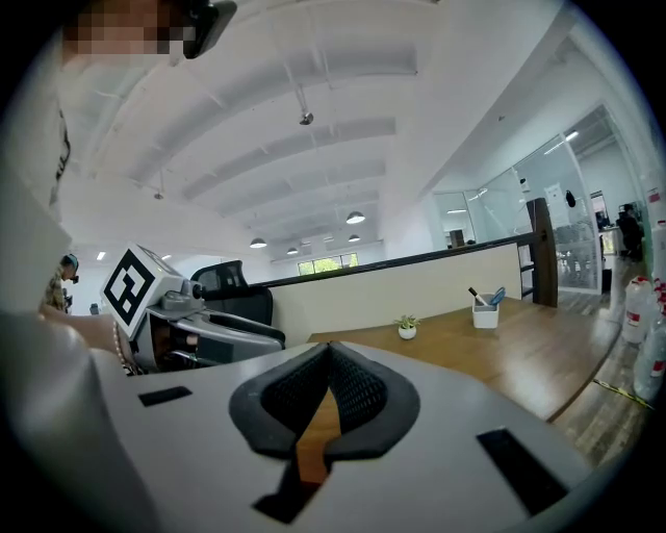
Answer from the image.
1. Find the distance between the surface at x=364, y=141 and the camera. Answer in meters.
2.863 m.
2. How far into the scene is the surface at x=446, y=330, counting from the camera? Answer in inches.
18.6 in.
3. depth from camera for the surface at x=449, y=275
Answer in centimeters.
65.3 cm.
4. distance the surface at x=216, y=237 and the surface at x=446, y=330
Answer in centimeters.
602.2 cm.
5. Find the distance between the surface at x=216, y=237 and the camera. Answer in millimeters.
4557 mm.
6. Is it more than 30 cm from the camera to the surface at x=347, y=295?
Yes.
